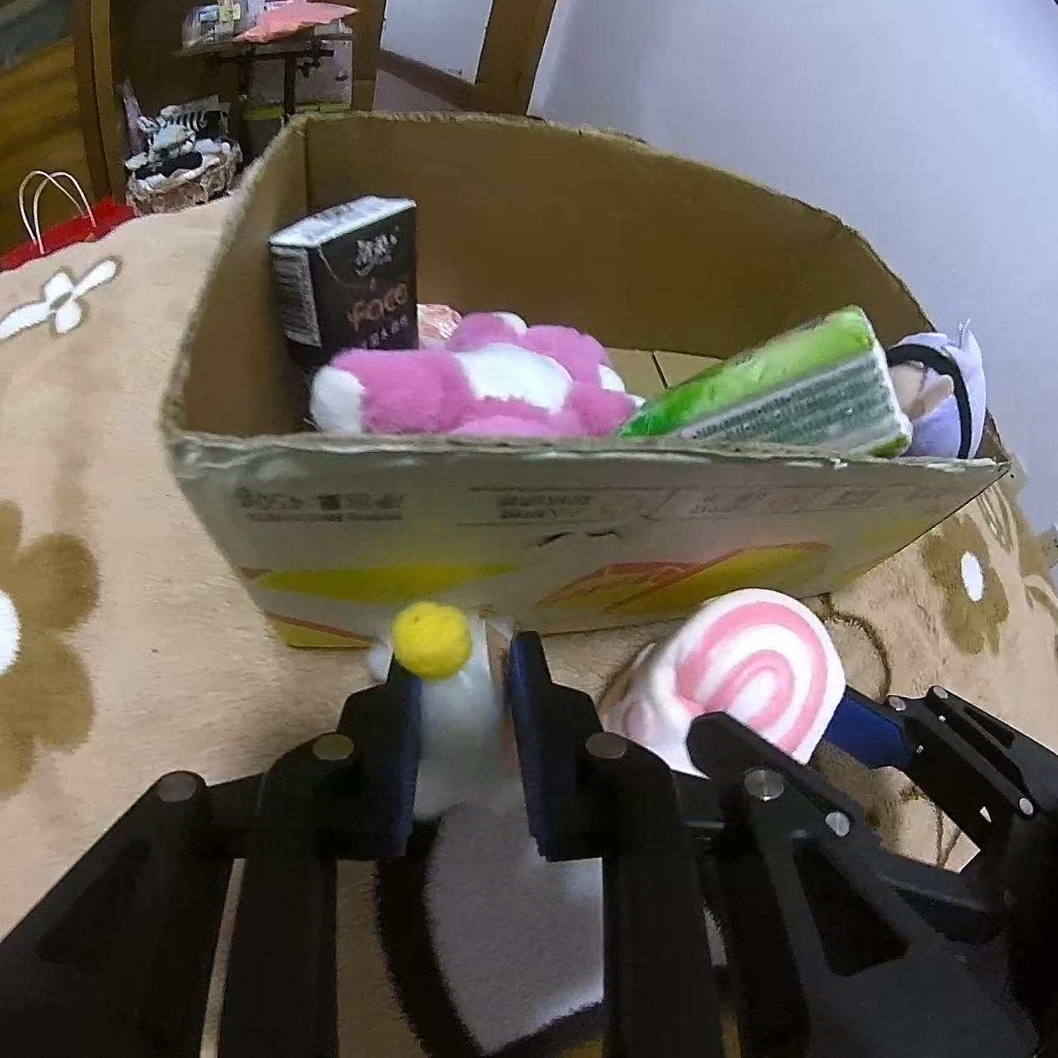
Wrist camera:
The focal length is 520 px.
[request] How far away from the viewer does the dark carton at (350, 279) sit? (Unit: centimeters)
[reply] Maybe 13 centimeters.
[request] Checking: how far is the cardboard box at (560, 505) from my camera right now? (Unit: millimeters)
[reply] Estimated at 84 millimeters.
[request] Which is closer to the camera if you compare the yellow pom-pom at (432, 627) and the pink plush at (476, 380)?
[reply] The yellow pom-pom is nearer the lens.
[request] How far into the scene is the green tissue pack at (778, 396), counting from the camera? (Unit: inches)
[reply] About 4 inches.
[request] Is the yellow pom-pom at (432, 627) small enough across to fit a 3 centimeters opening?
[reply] yes
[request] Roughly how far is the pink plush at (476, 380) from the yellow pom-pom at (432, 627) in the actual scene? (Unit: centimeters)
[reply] 6 centimeters or so.
